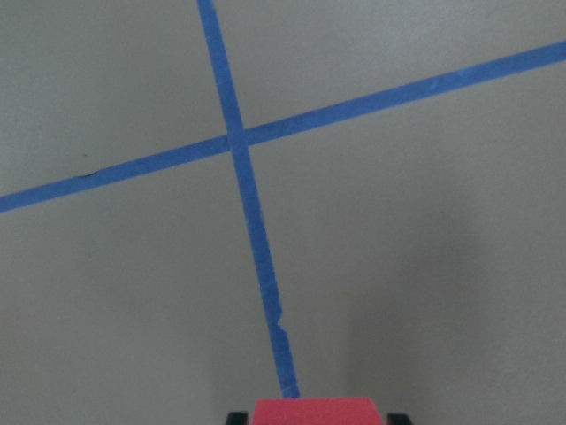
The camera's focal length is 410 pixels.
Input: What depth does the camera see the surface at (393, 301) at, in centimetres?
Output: 21.1
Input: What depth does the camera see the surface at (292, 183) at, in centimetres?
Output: 22.6
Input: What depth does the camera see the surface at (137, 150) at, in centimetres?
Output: 24.4
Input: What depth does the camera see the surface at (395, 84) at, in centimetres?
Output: 21.9
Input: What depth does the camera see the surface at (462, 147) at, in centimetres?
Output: 21.0
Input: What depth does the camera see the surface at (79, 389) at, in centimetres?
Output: 23.8
